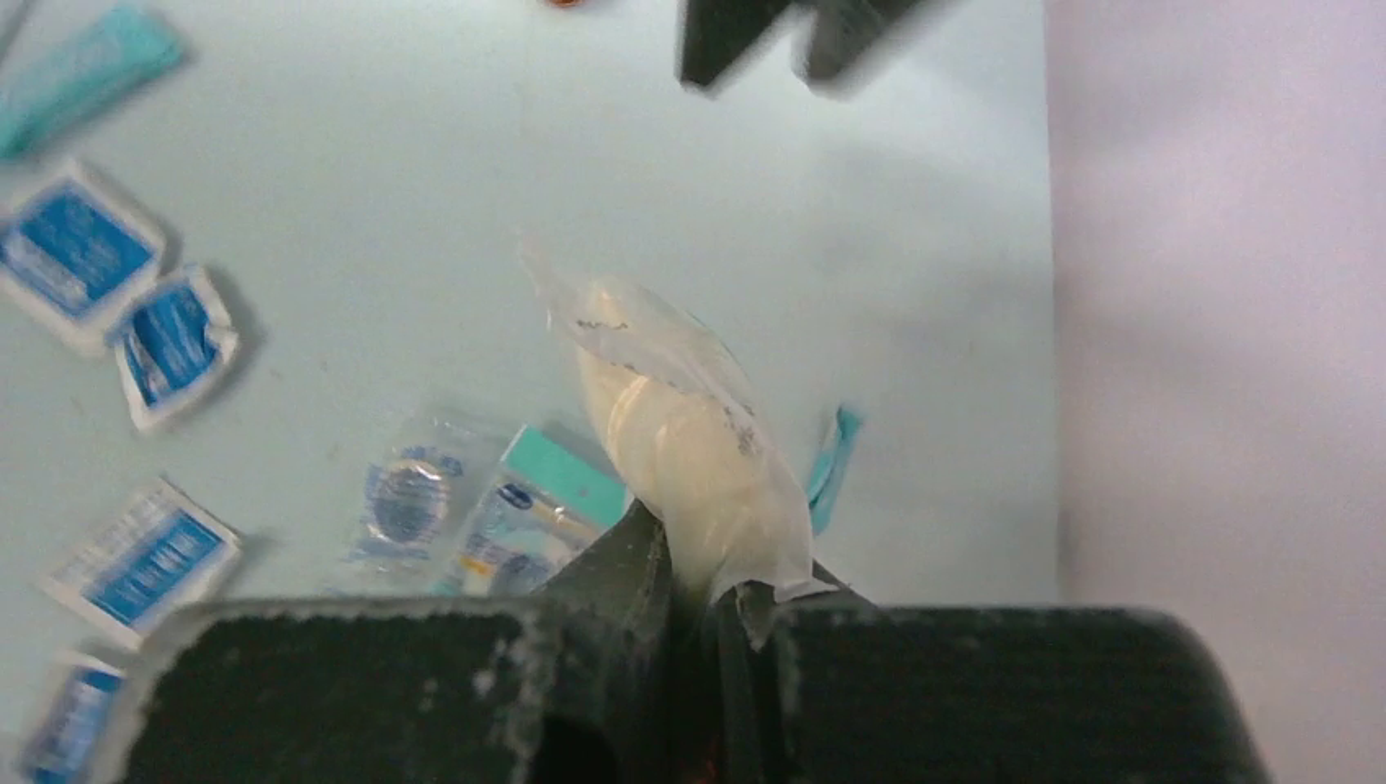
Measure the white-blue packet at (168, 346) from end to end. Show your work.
True span: about 4.2 cm
Edges: (142, 299), (198, 399)
Span in pixels = sqrt((198 - 142)^2 + (399 - 299)^2) = 115 px
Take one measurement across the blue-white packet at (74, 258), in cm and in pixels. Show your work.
True span: about 5.2 cm
Edges: (31, 314), (124, 196)
Span in pixels = sqrt((124 - 31)^2 + (314 - 196)^2) = 150 px
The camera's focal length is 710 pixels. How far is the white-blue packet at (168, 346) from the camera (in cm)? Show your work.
Depth = focal length * true span / span in pixels = 710 * 4.2 / 115 = 25.9 cm
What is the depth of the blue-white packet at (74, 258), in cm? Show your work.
Depth = focal length * true span / span in pixels = 710 * 5.2 / 150 = 24.6 cm
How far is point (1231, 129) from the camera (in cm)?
42.8
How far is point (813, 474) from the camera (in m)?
0.394
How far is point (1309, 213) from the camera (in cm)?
38.9
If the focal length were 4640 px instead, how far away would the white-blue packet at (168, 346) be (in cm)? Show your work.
Depth = focal length * true span / span in pixels = 4640 * 4.2 / 115 = 169.5 cm
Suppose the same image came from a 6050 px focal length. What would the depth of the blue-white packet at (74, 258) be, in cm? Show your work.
Depth = focal length * true span / span in pixels = 6050 * 5.2 / 150 = 209.7 cm
